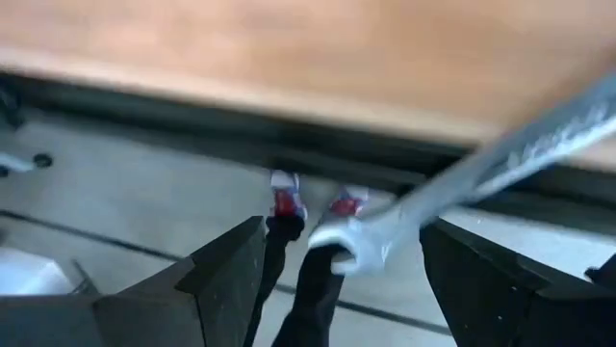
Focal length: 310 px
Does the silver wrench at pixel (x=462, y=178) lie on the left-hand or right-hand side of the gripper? right
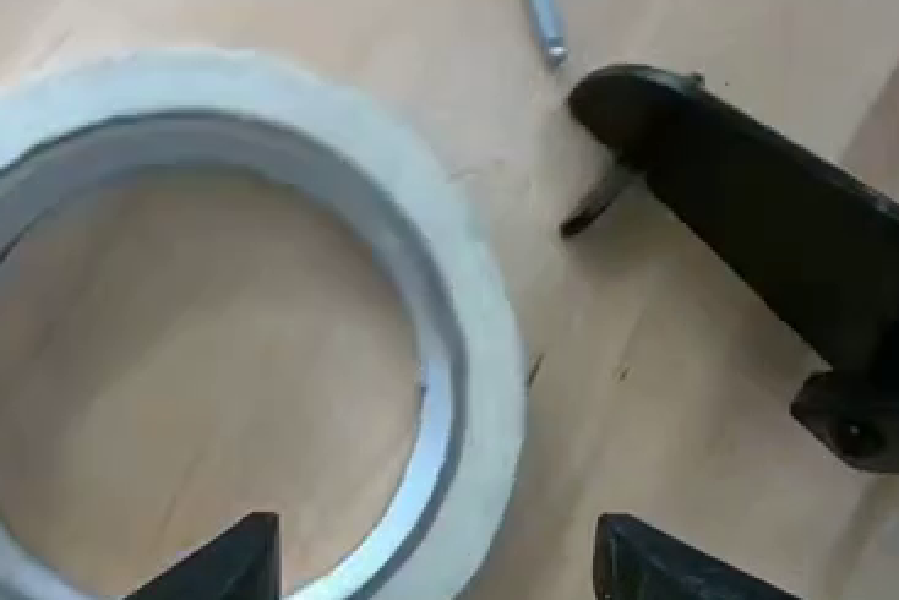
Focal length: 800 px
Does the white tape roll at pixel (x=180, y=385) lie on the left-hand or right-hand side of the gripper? left
